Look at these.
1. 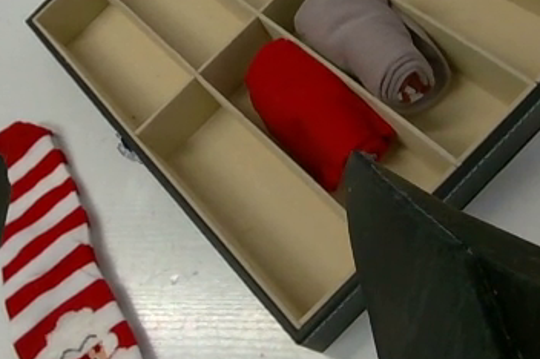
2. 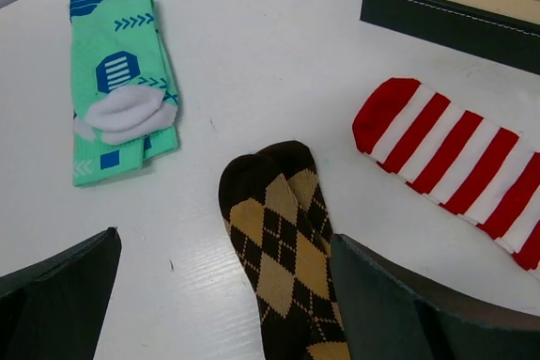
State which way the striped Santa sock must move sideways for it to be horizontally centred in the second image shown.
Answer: Left.
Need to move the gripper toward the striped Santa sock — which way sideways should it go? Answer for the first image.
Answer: Left.
